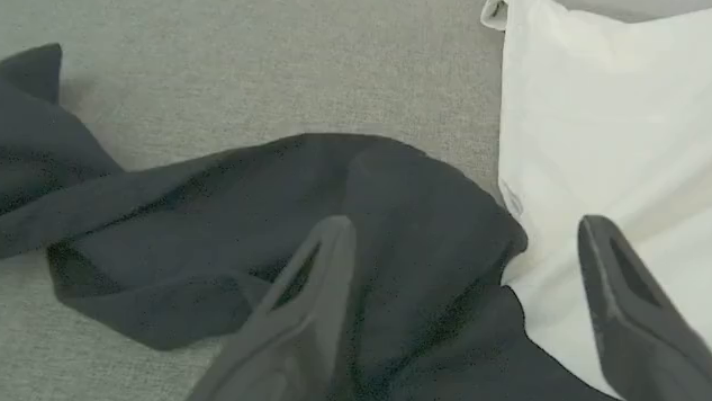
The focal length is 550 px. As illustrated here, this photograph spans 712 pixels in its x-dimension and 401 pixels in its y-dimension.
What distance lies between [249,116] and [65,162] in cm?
8.1

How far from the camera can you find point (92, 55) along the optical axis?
319 mm

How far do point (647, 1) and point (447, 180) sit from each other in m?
0.486

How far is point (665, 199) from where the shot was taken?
0.755ft

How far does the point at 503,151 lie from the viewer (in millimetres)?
256

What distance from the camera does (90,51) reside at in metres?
0.322

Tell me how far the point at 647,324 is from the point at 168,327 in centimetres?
16.6

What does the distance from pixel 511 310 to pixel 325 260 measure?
5.02 inches

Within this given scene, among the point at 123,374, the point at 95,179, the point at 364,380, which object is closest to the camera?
the point at 364,380

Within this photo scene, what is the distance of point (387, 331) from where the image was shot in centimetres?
18.3

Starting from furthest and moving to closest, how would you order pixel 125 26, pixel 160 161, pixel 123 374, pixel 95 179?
pixel 125 26, pixel 160 161, pixel 95 179, pixel 123 374

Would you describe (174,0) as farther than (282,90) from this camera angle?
Yes

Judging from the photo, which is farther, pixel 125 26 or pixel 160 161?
pixel 125 26

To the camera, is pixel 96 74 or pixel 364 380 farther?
pixel 96 74

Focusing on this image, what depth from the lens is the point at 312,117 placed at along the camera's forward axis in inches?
11.11

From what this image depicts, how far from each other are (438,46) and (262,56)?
101mm

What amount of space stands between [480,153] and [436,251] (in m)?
0.091

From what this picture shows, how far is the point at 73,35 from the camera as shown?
33.3cm

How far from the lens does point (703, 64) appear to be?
28.6 cm

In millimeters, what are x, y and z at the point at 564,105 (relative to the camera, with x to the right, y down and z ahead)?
(110, -51, 282)

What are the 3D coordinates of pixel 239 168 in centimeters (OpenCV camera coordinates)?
(-4.5, -1.3, 23.4)

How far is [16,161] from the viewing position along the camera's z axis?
0.221 m

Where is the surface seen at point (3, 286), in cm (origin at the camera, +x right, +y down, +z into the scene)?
(-12.2, 2.9, 22.7)
